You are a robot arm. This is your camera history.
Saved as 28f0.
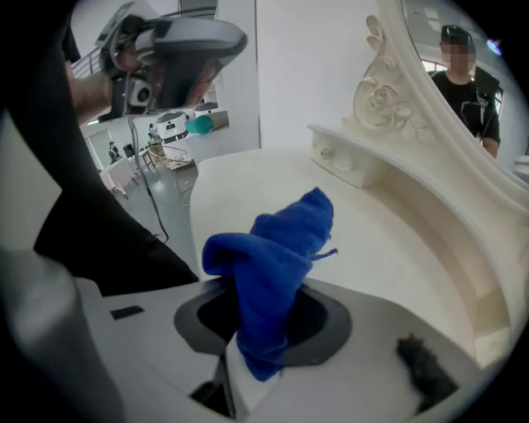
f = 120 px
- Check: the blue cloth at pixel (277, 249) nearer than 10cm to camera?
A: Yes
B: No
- A
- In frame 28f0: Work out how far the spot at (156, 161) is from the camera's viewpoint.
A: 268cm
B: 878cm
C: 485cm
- A
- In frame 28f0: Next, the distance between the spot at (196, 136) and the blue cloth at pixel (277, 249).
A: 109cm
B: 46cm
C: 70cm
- A
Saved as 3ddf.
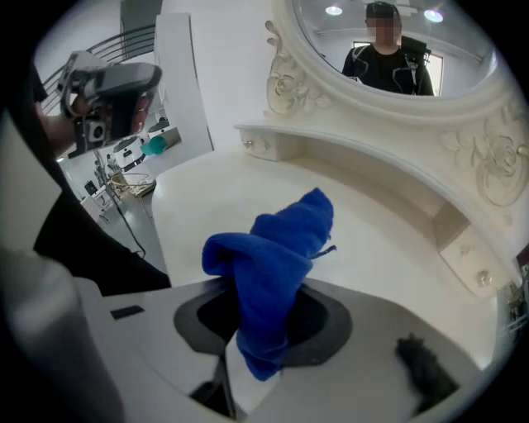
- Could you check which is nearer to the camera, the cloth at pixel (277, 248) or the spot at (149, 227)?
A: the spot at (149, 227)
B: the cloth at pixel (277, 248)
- B
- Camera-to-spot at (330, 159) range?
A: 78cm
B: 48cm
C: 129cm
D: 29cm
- D
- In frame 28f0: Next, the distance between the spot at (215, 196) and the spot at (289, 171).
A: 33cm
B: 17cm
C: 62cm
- B
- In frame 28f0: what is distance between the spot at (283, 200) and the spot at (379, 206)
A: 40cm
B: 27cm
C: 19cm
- C
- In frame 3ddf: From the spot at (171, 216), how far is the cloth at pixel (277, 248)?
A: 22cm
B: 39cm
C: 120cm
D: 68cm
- A
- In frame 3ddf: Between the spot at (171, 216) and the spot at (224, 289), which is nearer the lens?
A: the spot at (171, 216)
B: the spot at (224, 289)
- B
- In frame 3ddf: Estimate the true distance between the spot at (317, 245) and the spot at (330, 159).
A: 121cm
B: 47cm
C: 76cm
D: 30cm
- D
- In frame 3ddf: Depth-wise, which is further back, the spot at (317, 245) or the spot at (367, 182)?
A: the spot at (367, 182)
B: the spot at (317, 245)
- A
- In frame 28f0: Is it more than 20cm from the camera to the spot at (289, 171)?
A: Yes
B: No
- A
